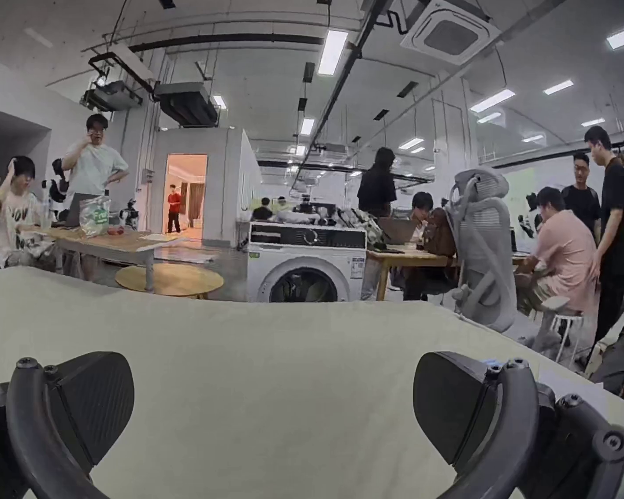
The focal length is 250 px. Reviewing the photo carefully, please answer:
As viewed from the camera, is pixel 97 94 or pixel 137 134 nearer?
pixel 97 94

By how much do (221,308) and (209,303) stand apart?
0.232 feet

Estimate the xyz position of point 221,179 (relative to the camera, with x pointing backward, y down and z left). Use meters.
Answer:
(-5.680, -1.703, 2.179)

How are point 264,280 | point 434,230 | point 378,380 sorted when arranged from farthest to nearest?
point 434,230, point 264,280, point 378,380

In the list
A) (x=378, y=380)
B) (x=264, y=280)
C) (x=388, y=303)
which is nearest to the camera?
(x=378, y=380)

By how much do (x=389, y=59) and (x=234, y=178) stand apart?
5118 millimetres

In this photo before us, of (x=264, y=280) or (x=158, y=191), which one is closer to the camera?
(x=264, y=280)

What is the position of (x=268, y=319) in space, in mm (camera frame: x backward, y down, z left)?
(-745, 217, 130)

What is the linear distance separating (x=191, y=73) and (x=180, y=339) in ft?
25.187

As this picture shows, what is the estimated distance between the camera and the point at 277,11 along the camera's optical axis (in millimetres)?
2760

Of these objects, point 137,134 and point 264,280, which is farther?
point 137,134

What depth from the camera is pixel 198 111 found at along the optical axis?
4.558 metres

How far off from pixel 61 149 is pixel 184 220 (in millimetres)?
3636

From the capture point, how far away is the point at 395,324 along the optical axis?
767mm

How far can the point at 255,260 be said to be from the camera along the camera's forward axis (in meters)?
1.176

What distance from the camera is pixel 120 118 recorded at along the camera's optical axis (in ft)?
13.903

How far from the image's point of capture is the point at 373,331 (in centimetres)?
70.9

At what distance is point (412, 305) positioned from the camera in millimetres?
967

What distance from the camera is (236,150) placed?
222.73 inches

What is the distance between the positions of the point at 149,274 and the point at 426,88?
26.698 feet

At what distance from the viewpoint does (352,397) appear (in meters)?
0.403

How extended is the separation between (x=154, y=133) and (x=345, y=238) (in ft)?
20.637

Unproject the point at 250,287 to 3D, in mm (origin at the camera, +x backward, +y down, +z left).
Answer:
(-1195, 188, 295)
